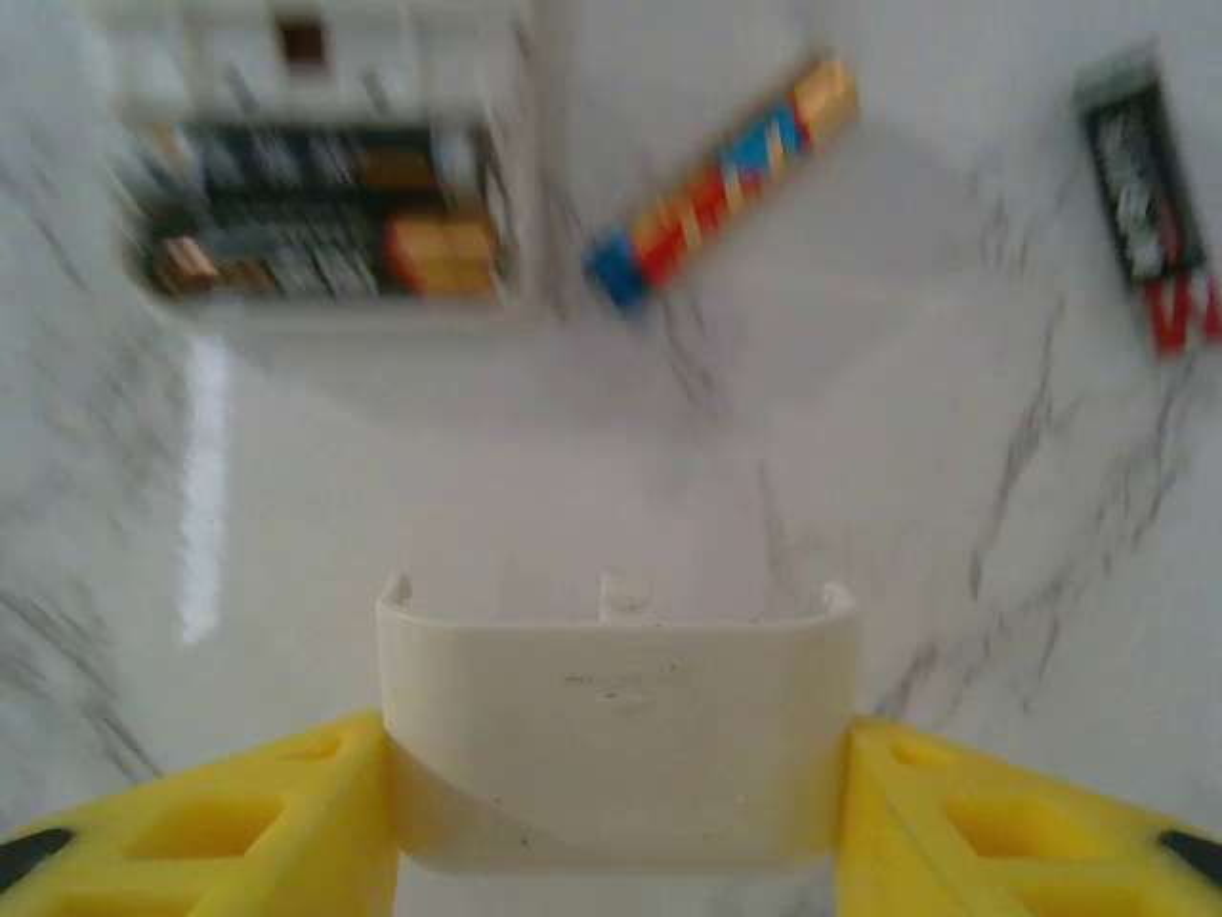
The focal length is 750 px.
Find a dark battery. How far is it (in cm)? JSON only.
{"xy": [1117, 96], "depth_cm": 10.0}
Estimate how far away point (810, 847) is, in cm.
8.4
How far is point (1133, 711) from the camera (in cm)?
12.3
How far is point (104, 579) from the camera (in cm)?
10.8
